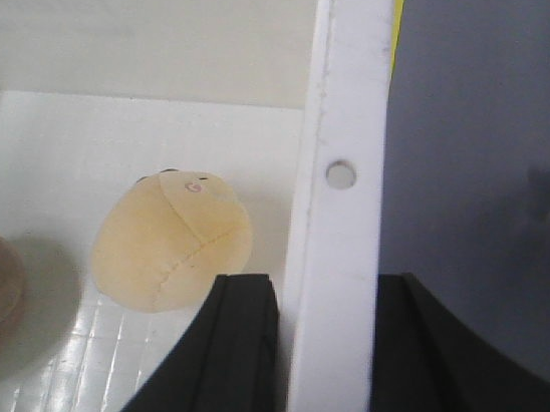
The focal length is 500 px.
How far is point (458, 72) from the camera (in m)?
1.345
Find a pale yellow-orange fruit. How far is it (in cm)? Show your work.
Location: (172, 239)
Edges: (102, 292), (233, 193)
Span in the image = √((233 - 102)² + (292 - 193)²) = 164 px
Physical span ≈ 8.9 cm
Distance = focal length · physical span / span in the image = 500 · 8.9 / 164 = 27.1 cm
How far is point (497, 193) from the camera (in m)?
1.200
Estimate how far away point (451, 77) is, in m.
1.342
